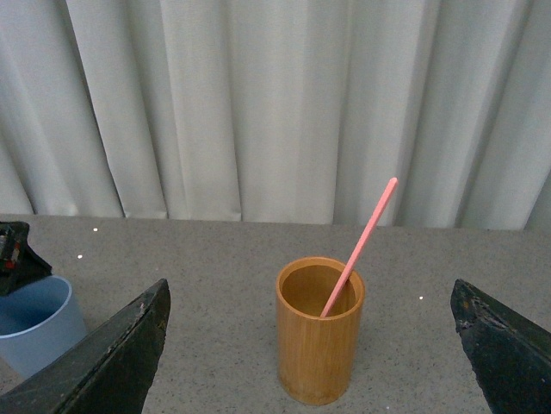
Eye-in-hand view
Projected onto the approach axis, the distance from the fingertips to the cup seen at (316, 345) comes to 12 centimeters.
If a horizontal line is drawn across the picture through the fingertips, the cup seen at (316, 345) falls below it.
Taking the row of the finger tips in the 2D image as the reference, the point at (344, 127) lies above it.
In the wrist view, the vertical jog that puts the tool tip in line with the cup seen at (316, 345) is 18 centimeters down.
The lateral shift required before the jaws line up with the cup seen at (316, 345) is 3 centimeters to the right.
